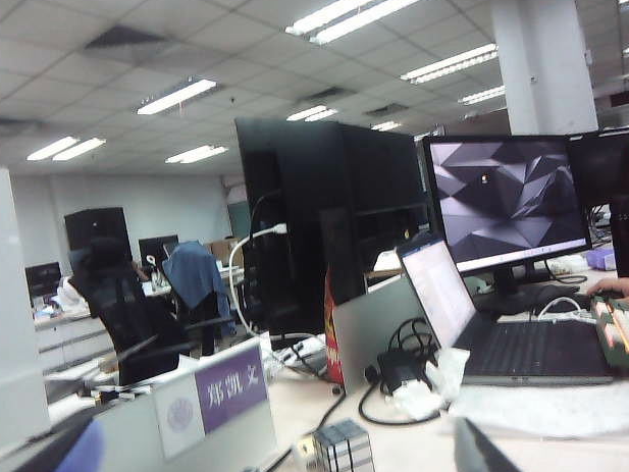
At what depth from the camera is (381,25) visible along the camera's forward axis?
12.389 feet

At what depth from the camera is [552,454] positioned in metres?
0.544

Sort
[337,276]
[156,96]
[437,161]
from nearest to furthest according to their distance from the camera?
1. [337,276]
2. [437,161]
3. [156,96]

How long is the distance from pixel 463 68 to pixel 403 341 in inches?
183.68

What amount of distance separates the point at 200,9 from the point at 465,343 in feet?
9.934

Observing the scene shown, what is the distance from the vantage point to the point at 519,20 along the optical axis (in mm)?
3373

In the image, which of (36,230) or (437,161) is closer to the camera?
(437,161)

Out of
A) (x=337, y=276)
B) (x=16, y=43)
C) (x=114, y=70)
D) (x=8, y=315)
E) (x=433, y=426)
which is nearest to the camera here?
(x=8, y=315)

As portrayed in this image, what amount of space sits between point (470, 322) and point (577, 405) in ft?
1.216

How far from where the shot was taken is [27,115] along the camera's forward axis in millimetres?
4290

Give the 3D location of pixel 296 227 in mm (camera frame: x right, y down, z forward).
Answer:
(-39, -17, 986)

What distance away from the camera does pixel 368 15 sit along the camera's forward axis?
3.554 meters

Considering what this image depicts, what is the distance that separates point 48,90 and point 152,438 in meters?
4.189

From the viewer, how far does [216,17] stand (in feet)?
10.772

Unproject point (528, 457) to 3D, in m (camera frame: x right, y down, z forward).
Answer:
(0.255, 0.264, 0.549)

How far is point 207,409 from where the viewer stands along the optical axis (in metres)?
0.587

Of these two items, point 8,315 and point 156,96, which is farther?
point 156,96

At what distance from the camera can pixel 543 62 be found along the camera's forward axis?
331.1 centimetres

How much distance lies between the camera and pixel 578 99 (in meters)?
3.227

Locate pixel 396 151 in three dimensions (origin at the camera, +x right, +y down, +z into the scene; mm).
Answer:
(227, -236, 1287)

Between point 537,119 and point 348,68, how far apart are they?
1916 millimetres

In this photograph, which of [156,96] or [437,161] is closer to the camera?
[437,161]

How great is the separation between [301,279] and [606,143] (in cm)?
172.7
